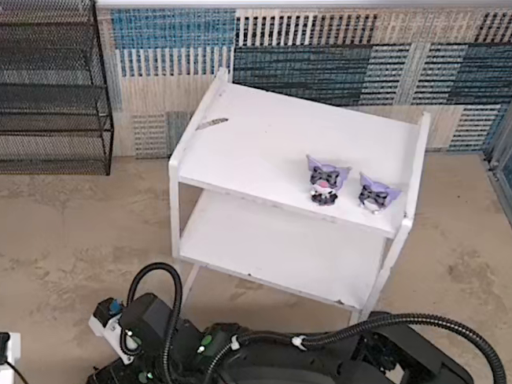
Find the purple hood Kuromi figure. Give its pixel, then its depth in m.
(373, 196), 0.680 m
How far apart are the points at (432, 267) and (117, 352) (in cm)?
59.4
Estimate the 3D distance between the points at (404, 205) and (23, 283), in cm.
66.9
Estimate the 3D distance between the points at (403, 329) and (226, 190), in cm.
27.5
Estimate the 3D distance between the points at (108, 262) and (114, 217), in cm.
10.8
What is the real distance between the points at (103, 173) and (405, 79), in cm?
60.1
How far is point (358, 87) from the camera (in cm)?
115.1
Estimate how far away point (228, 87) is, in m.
0.86
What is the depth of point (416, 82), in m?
1.15
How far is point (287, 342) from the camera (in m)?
0.62
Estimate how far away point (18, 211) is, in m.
1.16
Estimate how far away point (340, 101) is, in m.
1.17
